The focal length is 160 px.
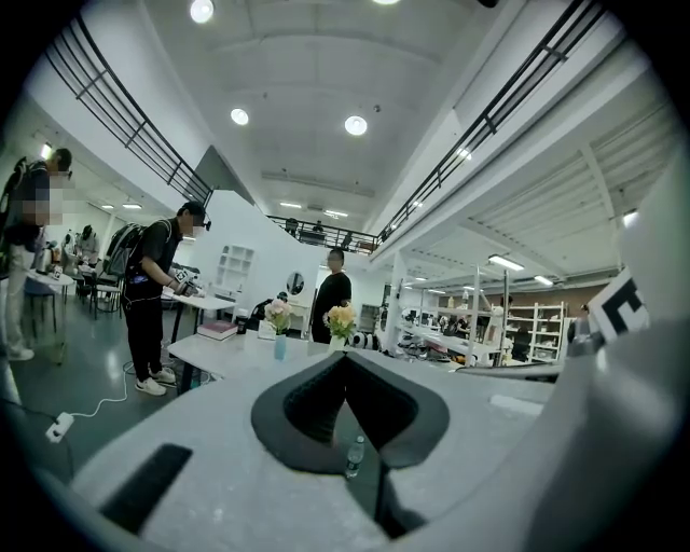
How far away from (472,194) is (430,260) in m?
2.747

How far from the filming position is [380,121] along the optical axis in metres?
3.483

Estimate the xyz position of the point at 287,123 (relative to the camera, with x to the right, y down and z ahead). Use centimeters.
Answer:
(-177.6, -459.6, 386.8)

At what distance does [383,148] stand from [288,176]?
4253 millimetres

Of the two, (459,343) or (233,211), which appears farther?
(233,211)

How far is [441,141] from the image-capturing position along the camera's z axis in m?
3.067

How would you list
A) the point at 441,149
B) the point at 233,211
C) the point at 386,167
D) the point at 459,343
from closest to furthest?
the point at 459,343
the point at 441,149
the point at 233,211
the point at 386,167

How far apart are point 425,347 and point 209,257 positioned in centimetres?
535.4

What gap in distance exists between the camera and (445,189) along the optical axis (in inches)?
76.61

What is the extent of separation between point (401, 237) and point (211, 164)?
6.260m

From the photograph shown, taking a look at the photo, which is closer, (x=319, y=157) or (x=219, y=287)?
(x=219, y=287)

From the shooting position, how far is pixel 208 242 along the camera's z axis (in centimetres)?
374.1

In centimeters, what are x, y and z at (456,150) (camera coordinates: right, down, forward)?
(196.1, -211.9, 212.5)

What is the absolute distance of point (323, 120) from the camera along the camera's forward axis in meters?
3.729

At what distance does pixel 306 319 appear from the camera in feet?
12.082

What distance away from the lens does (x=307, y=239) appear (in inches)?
239.43

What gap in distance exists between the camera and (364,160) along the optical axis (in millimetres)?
5097
